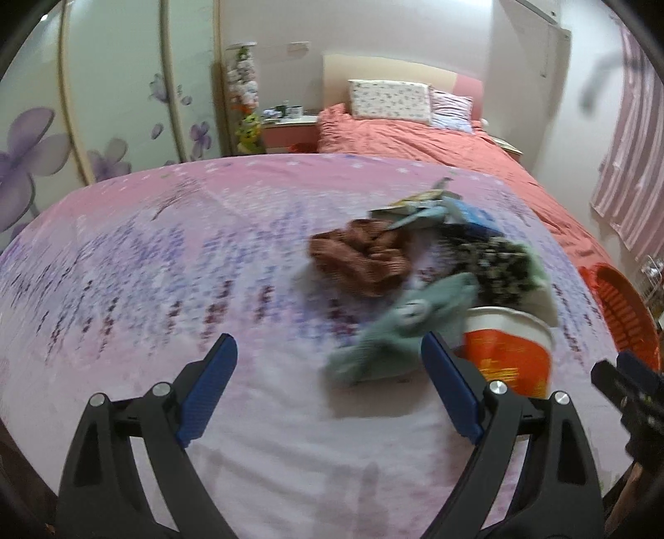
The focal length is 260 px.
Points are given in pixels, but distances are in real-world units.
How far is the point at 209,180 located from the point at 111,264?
209mm

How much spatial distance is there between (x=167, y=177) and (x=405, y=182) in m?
0.429

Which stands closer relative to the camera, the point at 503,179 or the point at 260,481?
the point at 260,481

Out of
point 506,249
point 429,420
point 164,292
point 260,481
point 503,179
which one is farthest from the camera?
point 503,179

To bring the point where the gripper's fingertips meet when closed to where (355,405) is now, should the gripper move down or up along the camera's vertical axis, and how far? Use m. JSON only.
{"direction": "down", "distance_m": 0.051}

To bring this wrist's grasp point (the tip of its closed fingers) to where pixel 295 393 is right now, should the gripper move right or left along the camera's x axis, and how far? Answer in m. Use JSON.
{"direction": "left", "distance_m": 0.023}

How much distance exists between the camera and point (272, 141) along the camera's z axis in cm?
176.6

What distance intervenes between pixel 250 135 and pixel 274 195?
74.11 inches

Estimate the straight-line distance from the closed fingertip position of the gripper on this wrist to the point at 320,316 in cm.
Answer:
6.4

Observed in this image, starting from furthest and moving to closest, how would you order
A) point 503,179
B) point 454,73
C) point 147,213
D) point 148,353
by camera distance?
point 454,73 > point 503,179 > point 147,213 > point 148,353

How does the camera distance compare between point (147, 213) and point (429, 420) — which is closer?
point (429, 420)

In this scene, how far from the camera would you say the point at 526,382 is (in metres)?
0.119

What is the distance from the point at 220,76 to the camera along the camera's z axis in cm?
148.5

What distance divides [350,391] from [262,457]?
71mm

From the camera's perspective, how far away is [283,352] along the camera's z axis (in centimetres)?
17.1

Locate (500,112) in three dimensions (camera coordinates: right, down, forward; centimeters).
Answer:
(172.0, -160.4, 178.4)

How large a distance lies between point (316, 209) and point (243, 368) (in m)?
0.203

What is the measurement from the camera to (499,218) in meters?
0.312

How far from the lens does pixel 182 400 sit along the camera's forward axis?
0.063 meters

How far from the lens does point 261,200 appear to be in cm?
31.3

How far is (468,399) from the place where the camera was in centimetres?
6.6

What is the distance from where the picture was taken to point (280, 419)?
0.137 meters

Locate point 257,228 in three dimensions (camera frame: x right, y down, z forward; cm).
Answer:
(-8.1, -4.6, 27.0)

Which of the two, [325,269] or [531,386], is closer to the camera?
[531,386]

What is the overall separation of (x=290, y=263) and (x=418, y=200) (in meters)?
0.167

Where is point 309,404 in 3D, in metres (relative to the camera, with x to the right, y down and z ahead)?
(-0.014, 0.085, 0.145)

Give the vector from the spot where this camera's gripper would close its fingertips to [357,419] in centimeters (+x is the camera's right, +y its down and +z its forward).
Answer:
(1.6, 5.8, 0.8)
